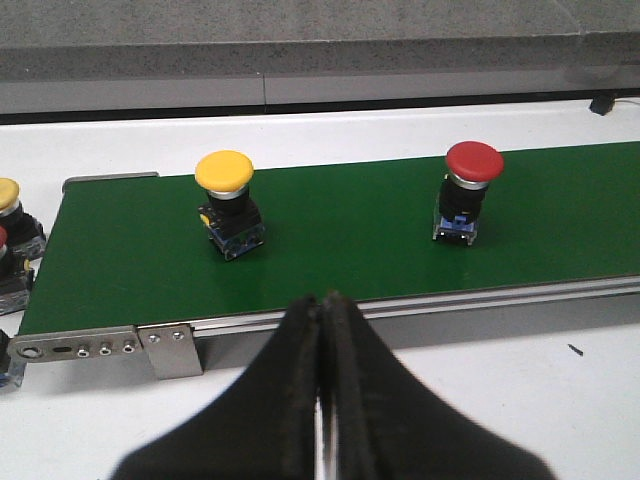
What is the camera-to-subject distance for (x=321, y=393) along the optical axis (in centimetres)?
11.1

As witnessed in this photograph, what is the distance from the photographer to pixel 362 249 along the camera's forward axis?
0.370 m

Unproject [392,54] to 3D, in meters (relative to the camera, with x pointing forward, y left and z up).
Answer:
(0.561, -0.082, 0.186)

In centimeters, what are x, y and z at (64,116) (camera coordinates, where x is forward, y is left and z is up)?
(58.7, 30.4, 12.0)

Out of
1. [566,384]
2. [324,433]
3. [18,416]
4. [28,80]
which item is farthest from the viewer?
[28,80]

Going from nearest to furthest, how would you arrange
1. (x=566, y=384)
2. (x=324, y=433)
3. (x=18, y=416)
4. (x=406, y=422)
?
(x=406, y=422) < (x=324, y=433) < (x=18, y=416) < (x=566, y=384)

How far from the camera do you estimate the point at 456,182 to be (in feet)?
1.097

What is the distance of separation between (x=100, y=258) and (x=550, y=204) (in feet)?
1.165

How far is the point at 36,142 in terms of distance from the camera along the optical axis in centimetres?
55.7

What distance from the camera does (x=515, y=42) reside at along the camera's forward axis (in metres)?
0.564

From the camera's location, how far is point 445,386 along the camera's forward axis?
0.370 meters

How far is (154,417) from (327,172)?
23.4cm

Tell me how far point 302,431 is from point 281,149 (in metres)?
0.507

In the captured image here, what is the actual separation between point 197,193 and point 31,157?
253 mm

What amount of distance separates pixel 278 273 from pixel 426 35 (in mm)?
350

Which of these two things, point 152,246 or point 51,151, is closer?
point 152,246

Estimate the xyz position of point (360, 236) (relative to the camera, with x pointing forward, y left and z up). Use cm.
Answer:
(37.9, -3.1, -1.4)

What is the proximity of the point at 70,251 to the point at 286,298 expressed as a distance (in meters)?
0.165

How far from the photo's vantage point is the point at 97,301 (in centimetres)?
33.3

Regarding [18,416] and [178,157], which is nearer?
[18,416]

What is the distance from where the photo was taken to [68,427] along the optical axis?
0.342m

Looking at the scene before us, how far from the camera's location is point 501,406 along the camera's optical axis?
0.360 metres
